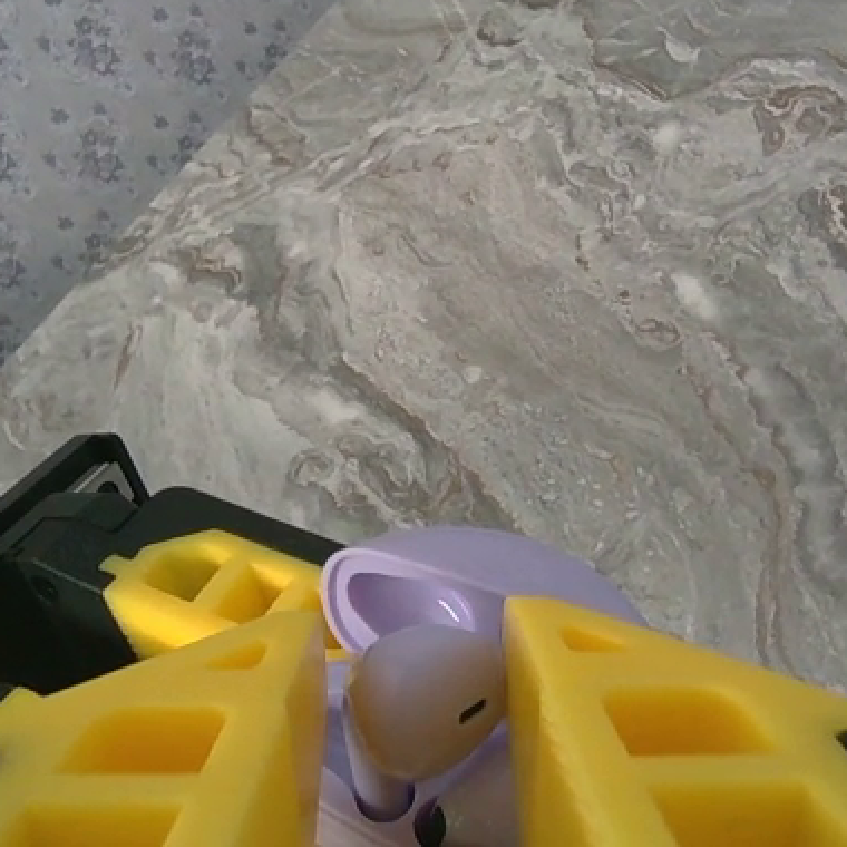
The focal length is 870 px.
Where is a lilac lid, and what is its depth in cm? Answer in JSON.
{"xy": [451, 576], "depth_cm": 10.6}
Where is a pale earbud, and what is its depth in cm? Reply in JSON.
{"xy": [426, 694], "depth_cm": 8.7}
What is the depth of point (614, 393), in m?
0.402
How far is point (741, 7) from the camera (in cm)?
51.1
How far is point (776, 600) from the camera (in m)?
0.321
